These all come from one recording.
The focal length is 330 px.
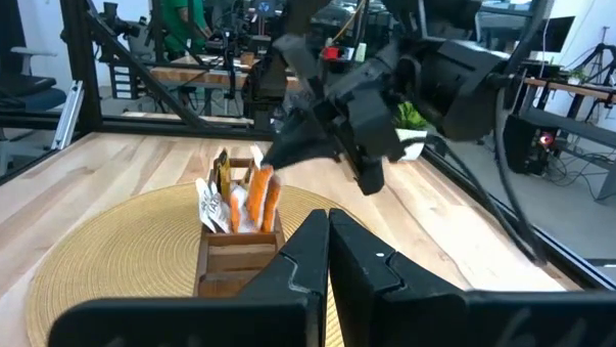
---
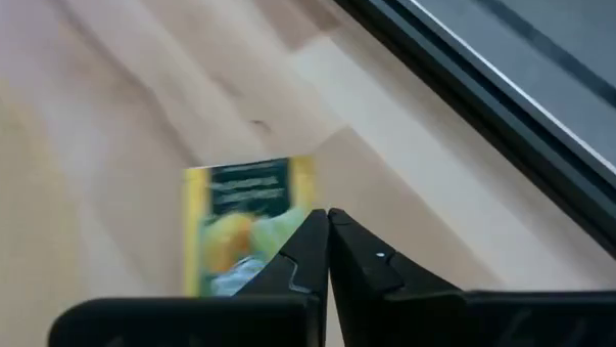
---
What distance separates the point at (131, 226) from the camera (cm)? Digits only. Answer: 16
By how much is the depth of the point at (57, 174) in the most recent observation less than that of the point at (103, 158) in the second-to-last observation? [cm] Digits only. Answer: 42
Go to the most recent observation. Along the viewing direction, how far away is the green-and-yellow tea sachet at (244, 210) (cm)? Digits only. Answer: 17
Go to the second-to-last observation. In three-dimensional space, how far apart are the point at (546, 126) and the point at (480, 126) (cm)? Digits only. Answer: 346
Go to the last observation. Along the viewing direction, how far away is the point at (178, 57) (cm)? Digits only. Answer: 19
